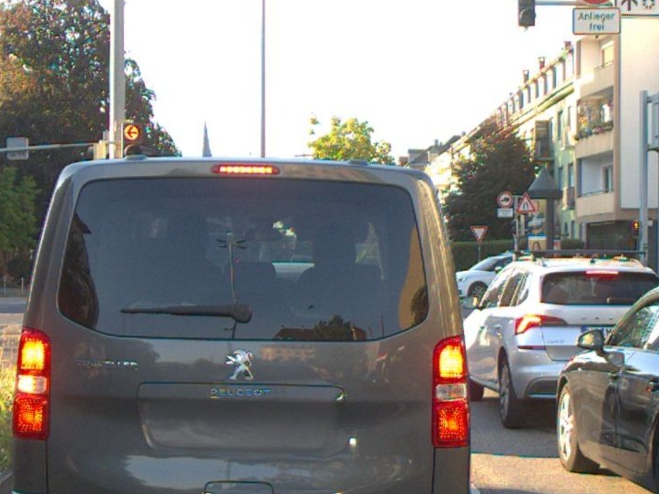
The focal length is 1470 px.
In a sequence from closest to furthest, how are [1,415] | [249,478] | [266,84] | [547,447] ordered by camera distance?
1. [249,478]
2. [1,415]
3. [547,447]
4. [266,84]

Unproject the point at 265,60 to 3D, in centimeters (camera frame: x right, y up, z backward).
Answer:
(-243, 678, -5624)

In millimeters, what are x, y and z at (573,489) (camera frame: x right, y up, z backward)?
(1658, -1573, -10033)

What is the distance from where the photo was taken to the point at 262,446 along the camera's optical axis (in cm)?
554

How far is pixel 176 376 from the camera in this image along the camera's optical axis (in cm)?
551

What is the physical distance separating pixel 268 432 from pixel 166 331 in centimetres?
54

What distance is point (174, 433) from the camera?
553 cm

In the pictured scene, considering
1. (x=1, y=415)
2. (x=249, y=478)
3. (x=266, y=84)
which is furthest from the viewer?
(x=266, y=84)

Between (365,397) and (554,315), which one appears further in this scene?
(554,315)

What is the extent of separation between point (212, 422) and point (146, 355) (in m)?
0.34

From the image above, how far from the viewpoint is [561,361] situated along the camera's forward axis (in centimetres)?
1321

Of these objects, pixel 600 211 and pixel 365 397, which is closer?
pixel 365 397

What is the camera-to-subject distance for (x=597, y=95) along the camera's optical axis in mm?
72610

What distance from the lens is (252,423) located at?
5.57 metres

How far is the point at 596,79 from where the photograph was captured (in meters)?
70.4

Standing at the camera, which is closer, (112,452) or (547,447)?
(112,452)

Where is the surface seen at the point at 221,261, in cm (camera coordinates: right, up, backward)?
(-42, -5, -565)

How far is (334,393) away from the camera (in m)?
5.53

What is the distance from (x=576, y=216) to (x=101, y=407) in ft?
229

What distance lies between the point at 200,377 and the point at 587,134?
67916 mm

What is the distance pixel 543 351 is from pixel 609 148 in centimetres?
5618

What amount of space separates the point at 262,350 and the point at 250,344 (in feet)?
0.15

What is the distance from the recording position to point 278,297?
5.55 meters
